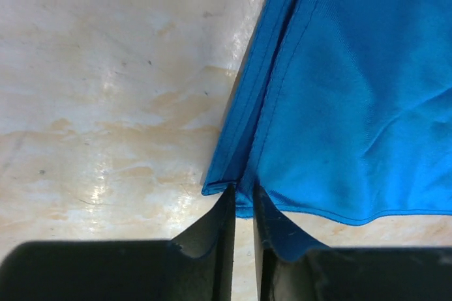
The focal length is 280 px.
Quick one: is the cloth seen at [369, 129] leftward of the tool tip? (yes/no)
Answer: No.
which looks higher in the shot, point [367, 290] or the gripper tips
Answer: The gripper tips.
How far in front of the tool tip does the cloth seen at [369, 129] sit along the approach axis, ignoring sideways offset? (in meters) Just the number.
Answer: 0.024
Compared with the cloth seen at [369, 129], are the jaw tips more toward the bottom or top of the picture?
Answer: Bottom.
